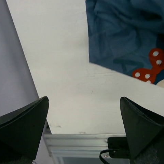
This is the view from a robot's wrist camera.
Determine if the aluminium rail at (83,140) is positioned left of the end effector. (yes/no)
yes
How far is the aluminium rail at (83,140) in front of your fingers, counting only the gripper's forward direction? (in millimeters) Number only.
34
